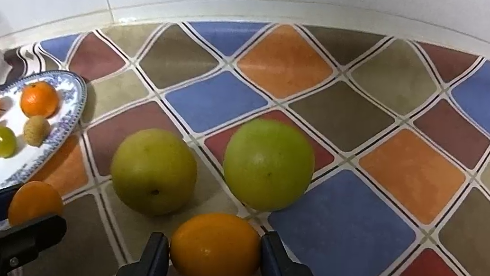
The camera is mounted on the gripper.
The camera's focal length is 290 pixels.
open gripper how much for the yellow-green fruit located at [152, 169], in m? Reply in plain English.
Measured across, the yellow-green fruit located at [152, 169] comes to 0.047 m.

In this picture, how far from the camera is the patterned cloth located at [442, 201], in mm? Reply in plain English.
The patterned cloth located at [442, 201] sits 150 mm from the camera.

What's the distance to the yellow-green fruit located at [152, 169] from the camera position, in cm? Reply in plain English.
In camera coordinates, the yellow-green fruit located at [152, 169] has a depth of 14.5 cm.

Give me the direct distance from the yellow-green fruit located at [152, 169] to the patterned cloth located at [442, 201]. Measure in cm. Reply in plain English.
distance from the yellow-green fruit located at [152, 169] to the patterned cloth located at [442, 201] is roughly 18.5 cm

